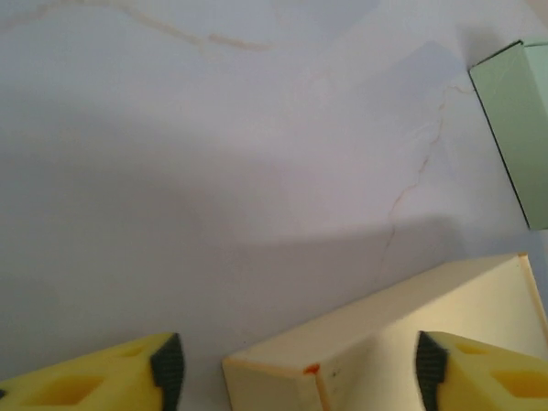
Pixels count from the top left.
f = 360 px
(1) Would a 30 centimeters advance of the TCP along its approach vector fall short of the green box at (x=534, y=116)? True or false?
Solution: false
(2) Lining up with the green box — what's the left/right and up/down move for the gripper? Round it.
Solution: right 18 centimeters / up 2 centimeters
